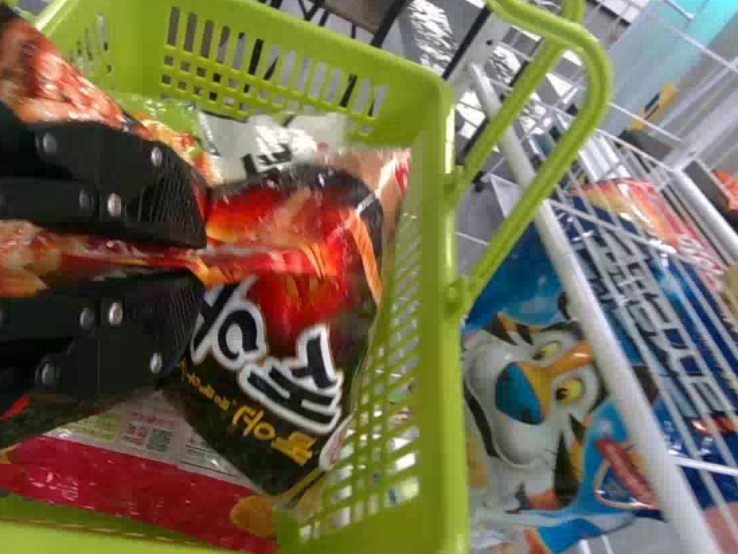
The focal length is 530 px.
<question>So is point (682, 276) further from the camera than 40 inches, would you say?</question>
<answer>no</answer>
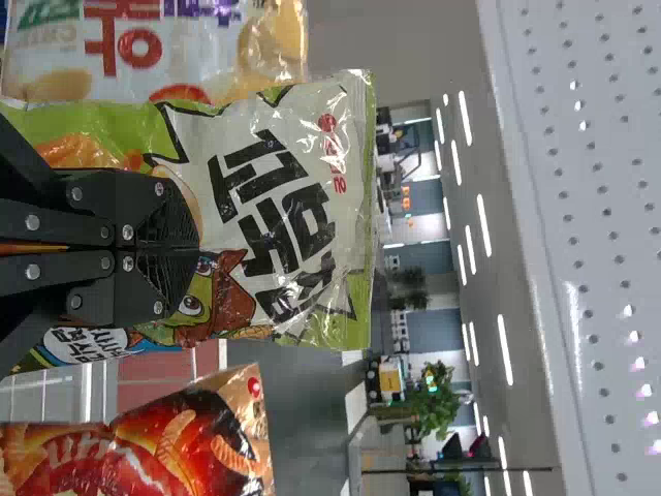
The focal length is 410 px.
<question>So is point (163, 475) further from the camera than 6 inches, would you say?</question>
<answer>yes</answer>
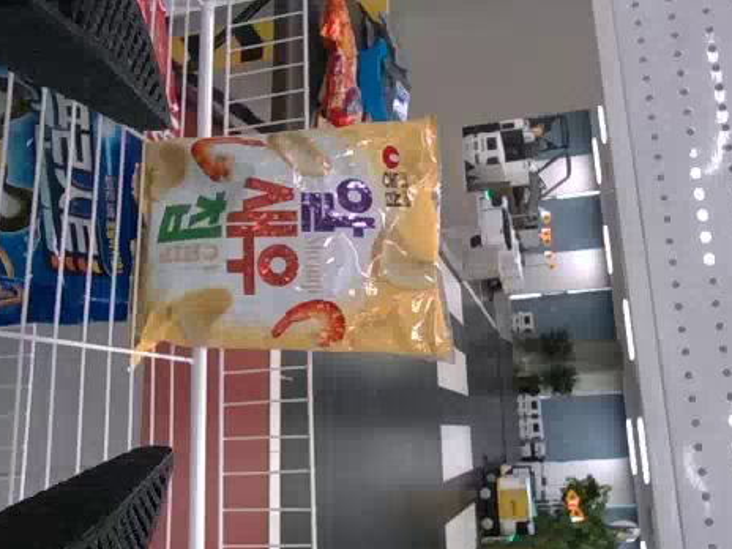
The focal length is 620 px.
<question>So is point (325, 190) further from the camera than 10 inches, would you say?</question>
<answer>yes</answer>
